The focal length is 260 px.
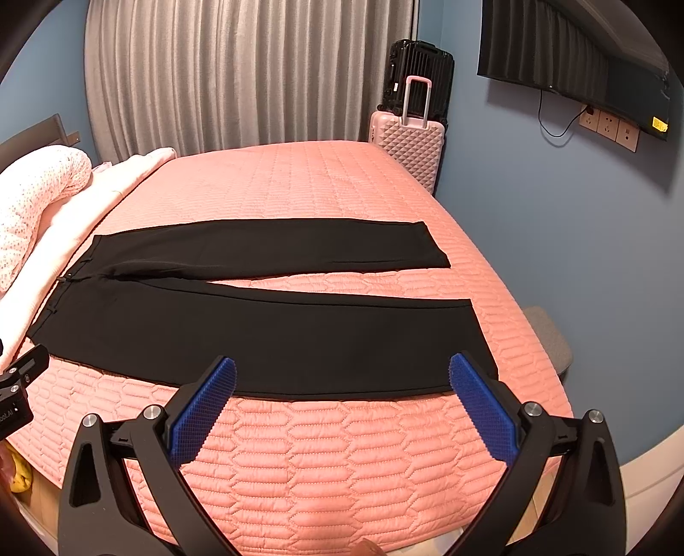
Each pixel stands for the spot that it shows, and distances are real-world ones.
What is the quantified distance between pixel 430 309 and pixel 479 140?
1.116 metres

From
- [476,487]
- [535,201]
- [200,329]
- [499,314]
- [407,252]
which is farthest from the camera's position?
[535,201]

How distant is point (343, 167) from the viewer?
0.873 metres

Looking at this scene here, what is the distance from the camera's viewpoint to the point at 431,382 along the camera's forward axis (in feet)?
1.003

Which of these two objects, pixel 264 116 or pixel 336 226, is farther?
pixel 264 116

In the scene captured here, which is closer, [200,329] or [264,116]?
[200,329]

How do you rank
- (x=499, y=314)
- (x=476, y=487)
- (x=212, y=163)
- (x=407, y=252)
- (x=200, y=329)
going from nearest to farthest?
(x=476, y=487) < (x=200, y=329) < (x=499, y=314) < (x=407, y=252) < (x=212, y=163)

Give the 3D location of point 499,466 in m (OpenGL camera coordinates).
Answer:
(0.190, -0.224, -0.214)

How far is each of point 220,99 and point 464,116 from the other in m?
1.388

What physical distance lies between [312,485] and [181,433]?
0.224 meters

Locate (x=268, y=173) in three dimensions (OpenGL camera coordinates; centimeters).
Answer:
(-24.7, 36.0, -82.2)

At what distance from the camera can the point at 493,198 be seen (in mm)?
1038

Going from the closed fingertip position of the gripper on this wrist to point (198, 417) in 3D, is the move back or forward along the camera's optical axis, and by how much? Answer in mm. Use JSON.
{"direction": "back", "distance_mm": 57}

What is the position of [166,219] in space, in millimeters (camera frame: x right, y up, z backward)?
(-470, 162, -584)

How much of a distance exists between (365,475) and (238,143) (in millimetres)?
1751

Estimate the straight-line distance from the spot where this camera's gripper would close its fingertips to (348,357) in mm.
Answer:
210

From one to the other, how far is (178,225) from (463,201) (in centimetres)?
131.7

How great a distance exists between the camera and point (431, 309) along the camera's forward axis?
397mm

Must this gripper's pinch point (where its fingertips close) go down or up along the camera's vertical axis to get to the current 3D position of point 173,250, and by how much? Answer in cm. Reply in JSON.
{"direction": "up", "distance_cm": 9.7}

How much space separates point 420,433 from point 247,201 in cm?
64.6

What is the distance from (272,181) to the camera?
0.759 m

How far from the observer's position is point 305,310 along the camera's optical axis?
384mm

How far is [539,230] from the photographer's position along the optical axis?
0.799 meters

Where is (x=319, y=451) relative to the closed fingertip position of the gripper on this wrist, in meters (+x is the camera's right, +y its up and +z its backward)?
(-0.025, -0.149, -0.111)

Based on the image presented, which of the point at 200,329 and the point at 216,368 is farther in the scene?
the point at 200,329

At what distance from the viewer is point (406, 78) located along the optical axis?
41.96 inches

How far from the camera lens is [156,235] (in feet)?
1.645
